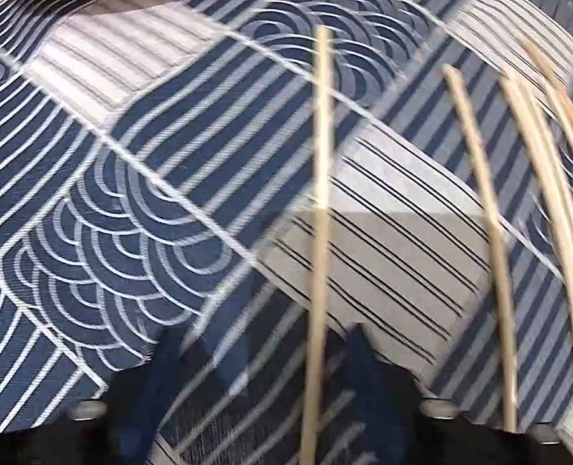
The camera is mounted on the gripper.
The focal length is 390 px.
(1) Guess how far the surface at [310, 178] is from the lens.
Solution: Depth: 13.6 centimeters.
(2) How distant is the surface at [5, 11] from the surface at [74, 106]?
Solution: About 11.2 centimeters, straight-line.
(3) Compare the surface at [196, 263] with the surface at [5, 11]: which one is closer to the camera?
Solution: That would be the surface at [196, 263].
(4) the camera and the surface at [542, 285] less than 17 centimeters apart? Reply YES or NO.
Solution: YES
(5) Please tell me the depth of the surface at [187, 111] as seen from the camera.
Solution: Estimated at 14.1 centimeters.
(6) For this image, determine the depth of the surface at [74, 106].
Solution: 14.0 centimeters from the camera.
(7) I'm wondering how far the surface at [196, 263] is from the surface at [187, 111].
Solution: About 6.0 centimeters apart.
